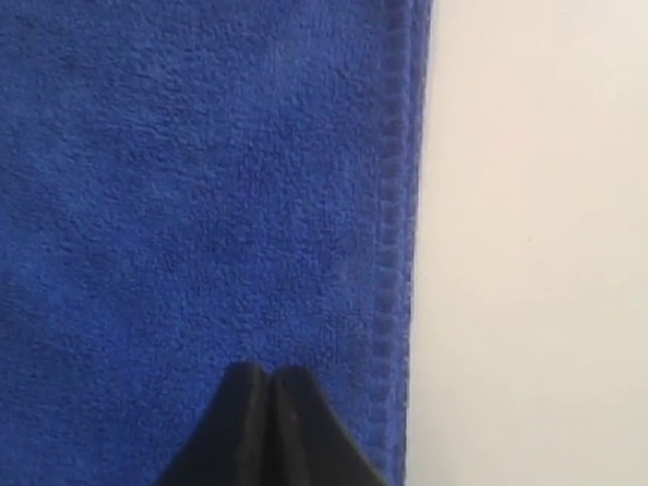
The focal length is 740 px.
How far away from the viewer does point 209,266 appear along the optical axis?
172 millimetres

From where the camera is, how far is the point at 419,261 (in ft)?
0.566

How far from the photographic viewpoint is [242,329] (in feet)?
0.562

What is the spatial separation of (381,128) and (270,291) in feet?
0.150

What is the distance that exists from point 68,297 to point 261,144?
0.192 feet

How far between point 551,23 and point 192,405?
0.398ft

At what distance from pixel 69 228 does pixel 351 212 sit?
67 mm

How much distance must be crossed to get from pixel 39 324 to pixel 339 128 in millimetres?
85

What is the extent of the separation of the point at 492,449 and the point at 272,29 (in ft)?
0.357

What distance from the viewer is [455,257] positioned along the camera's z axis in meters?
0.173

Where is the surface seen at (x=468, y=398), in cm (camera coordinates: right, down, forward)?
(3.2, 3.5, 17.1)

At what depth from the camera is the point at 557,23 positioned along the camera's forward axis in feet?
0.576

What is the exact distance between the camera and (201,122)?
17.4 cm

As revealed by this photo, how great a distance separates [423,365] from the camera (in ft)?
0.562

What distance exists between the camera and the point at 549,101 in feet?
0.572

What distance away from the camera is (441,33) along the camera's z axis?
0.176m

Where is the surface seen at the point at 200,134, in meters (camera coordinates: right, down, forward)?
(-0.029, -0.026, 0.174)

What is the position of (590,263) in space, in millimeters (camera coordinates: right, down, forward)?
(59, 4, 172)
